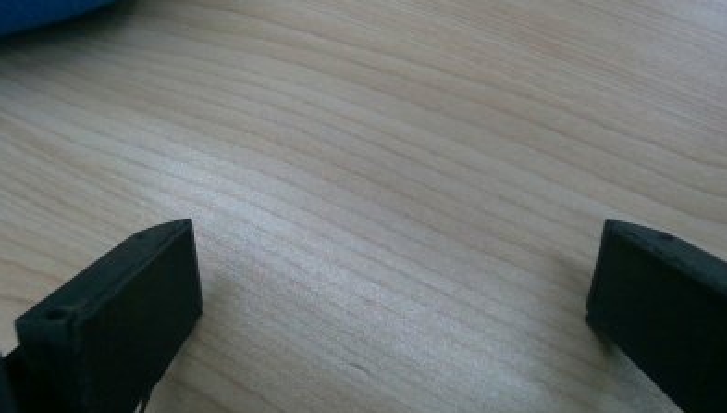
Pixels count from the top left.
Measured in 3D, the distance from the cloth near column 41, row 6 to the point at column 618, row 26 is 18.8 centimeters.
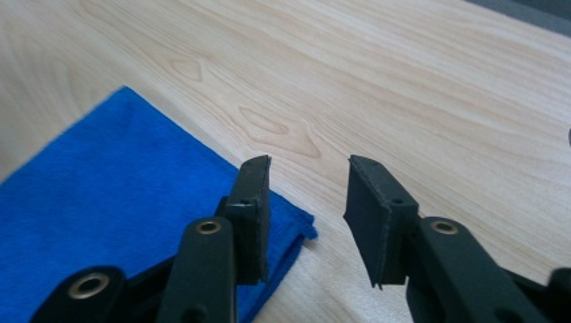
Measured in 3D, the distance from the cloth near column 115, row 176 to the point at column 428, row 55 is 21.9 centimeters.
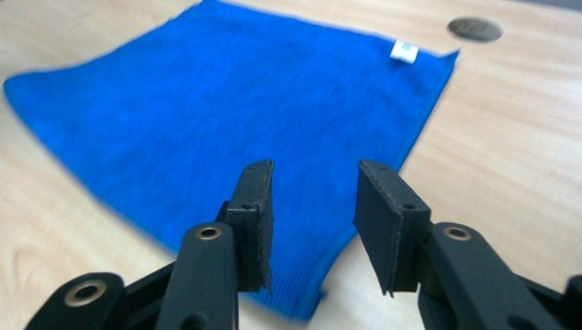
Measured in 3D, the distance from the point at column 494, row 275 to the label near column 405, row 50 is 25.3 centimeters.
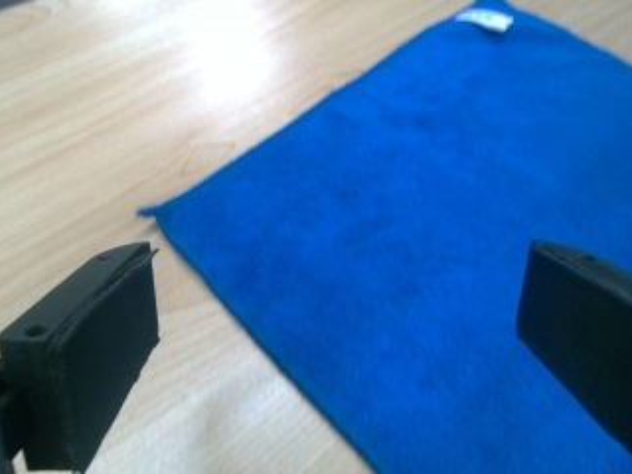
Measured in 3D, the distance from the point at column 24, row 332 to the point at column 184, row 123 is 18.4 centimeters.
